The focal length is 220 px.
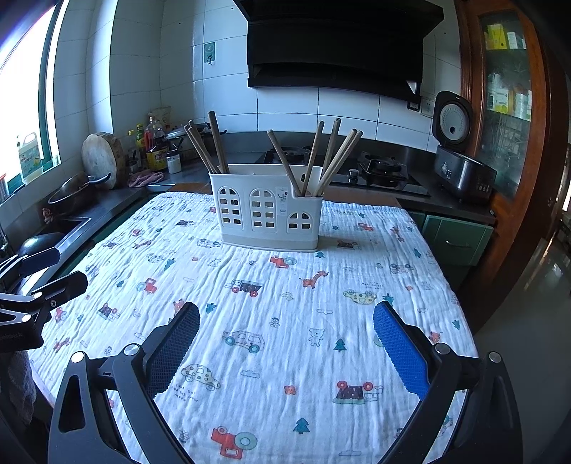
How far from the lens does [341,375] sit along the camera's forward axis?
21.2 centimetres

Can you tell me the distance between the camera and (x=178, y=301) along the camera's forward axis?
0.30 m

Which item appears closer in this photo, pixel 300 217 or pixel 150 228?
pixel 300 217

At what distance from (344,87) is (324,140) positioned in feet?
1.04

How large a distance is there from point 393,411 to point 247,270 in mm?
297

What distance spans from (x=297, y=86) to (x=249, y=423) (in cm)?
127.4

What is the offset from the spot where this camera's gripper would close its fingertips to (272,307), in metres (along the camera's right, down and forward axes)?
(-0.018, 0.052, 0.168)

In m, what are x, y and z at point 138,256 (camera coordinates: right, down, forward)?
(-0.301, 0.028, 0.382)

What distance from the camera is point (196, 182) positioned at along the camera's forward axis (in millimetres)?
748

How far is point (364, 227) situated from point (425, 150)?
0.95m

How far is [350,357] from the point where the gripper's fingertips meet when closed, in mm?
163

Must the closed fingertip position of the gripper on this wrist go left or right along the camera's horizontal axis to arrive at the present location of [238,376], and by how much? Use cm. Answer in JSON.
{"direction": "left", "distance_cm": 5.2}

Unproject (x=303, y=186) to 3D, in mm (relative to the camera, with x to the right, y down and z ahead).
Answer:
(30, -88, 336)

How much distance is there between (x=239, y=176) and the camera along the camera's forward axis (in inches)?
13.20

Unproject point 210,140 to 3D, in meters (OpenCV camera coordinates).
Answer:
(-0.434, -0.598, 1.131)

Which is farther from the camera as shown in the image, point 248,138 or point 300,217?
point 248,138

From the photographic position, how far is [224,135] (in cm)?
112.7

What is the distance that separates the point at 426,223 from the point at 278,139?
0.86 metres

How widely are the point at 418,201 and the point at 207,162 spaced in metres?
0.70

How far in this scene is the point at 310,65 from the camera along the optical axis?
826mm

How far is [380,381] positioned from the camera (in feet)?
0.66

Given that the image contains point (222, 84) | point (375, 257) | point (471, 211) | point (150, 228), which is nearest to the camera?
point (375, 257)

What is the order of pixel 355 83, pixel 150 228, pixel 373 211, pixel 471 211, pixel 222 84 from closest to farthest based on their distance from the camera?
pixel 150 228
pixel 373 211
pixel 471 211
pixel 355 83
pixel 222 84

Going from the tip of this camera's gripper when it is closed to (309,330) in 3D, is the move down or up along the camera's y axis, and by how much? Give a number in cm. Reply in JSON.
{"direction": "down", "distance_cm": 7.5}

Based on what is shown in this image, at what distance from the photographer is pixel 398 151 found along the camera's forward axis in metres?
1.03

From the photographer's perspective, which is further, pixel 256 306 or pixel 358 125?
pixel 358 125

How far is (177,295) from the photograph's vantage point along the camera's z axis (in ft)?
1.01
